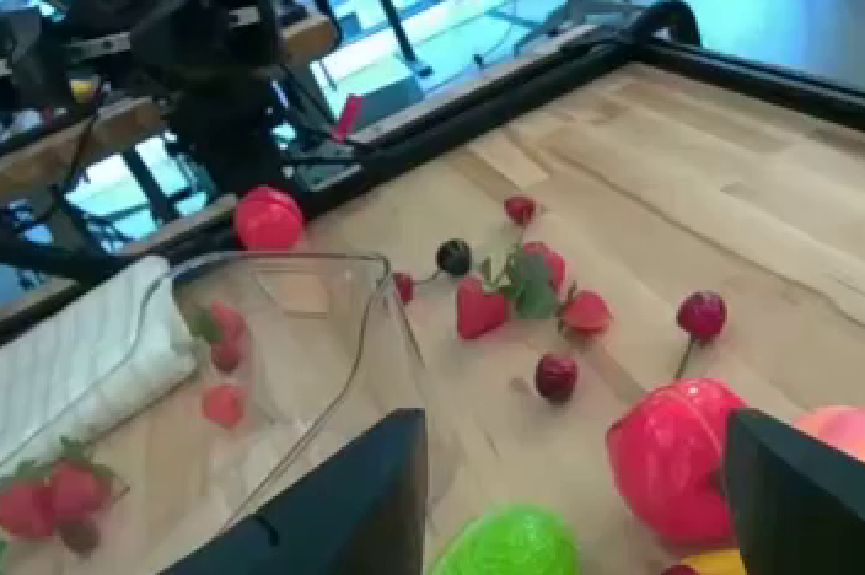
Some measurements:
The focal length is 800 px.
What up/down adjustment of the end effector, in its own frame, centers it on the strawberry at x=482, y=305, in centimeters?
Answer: It's 10.8 cm down in the gripper's frame.
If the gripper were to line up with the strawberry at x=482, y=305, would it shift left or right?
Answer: Going by the photo, left.
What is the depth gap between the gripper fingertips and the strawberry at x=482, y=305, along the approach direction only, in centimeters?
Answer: 33.5 cm in the pointing direction.
